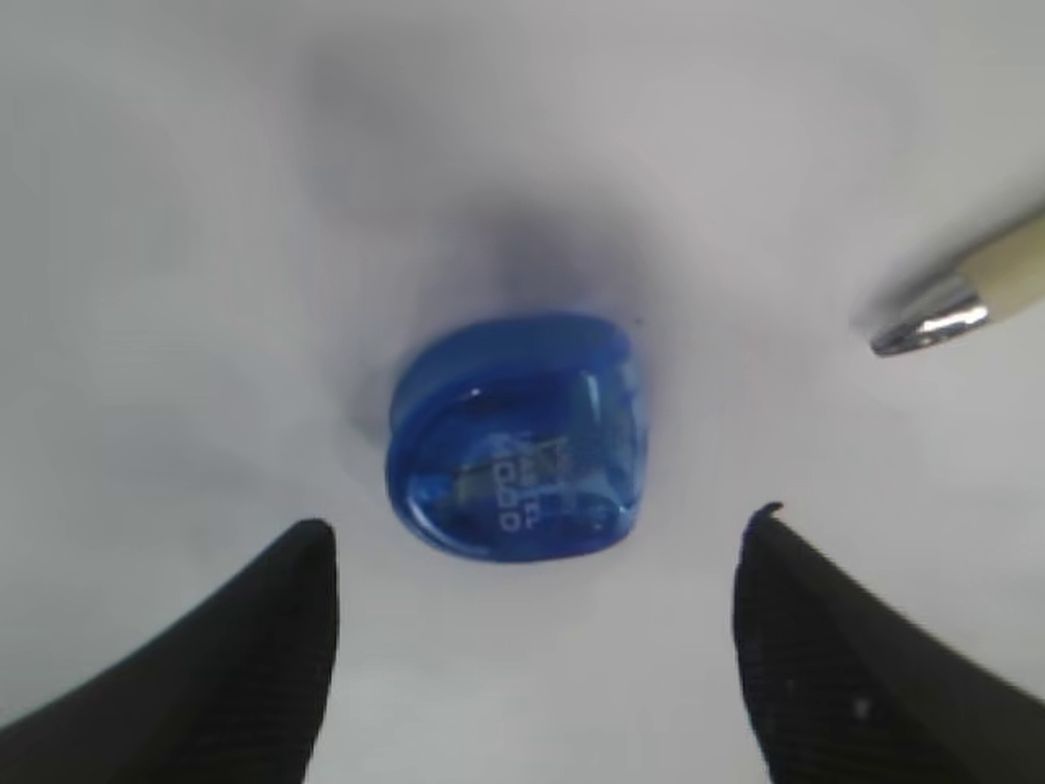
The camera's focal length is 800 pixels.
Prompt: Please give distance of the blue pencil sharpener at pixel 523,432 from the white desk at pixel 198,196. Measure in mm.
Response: 57 millimetres

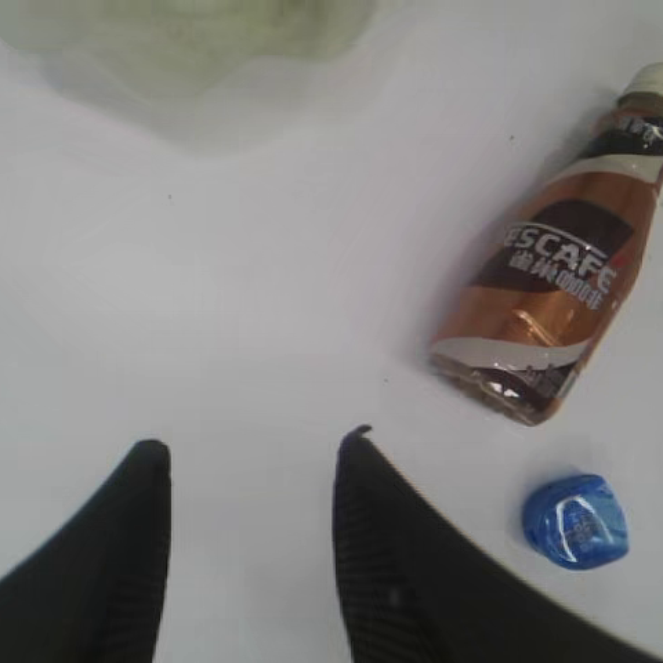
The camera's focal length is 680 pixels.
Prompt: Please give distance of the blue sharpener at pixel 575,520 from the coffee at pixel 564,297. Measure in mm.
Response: 104 millimetres

